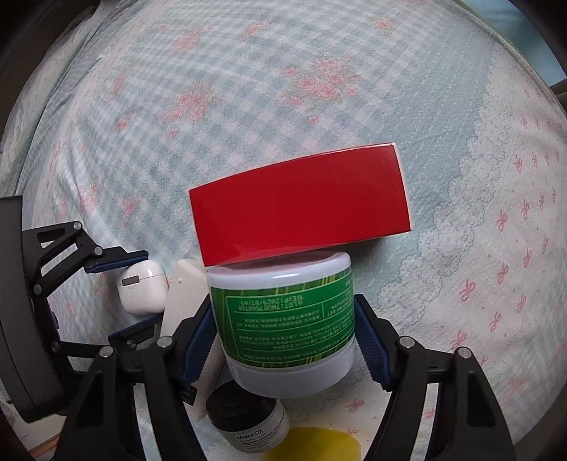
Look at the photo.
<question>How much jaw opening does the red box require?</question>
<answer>4.1cm</answer>
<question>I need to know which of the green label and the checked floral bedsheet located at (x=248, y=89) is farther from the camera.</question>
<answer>the checked floral bedsheet</answer>
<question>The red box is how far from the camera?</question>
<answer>9.2cm</answer>
